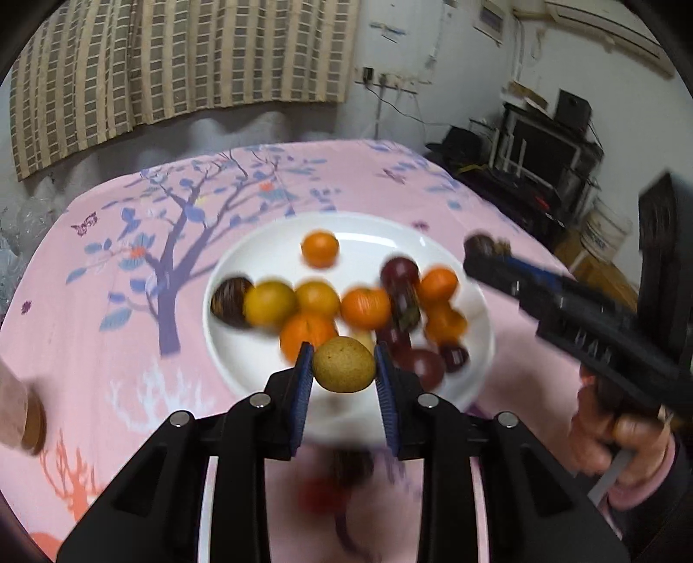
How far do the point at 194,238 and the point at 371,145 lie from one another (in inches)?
21.12

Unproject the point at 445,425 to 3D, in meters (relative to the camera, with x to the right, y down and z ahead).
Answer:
(0.029, 0.039, 0.064)

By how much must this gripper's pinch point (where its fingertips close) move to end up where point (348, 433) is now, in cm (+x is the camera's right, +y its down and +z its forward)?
(0.4, 5.6, 1.6)

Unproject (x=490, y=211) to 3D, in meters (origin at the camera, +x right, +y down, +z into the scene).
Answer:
(0.288, -0.144, 0.448)

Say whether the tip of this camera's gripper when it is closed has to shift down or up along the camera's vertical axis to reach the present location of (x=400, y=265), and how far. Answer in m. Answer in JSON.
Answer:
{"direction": "up", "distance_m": 0.053}

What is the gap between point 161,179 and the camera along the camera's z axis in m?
0.42

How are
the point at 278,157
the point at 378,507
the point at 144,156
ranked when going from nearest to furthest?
1. the point at 378,507
2. the point at 278,157
3. the point at 144,156

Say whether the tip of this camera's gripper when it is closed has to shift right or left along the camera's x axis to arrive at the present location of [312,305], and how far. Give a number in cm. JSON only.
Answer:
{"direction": "left", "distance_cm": 2.3}

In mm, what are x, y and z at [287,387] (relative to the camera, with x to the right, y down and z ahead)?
(-19, 36, 87)

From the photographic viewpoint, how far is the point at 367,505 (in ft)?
0.43

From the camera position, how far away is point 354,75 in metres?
0.88

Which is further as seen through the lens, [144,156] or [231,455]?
[144,156]

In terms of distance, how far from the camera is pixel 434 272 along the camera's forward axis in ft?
0.77

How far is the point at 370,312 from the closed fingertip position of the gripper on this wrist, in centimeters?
8.6

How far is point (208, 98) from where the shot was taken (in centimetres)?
69.4

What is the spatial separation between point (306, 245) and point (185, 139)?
0.92 meters

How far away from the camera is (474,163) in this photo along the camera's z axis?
3.370 feet

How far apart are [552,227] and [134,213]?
1.29 m

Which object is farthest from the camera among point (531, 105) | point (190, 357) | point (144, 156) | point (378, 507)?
point (531, 105)

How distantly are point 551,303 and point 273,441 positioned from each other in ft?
0.39

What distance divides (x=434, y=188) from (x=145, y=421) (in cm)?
56.8

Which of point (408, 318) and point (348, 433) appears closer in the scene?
point (348, 433)

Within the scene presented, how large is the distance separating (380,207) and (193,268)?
0.29 meters

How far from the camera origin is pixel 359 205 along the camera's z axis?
0.41 meters

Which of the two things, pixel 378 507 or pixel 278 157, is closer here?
pixel 378 507

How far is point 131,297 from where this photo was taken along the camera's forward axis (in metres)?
0.22

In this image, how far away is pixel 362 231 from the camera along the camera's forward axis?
318mm
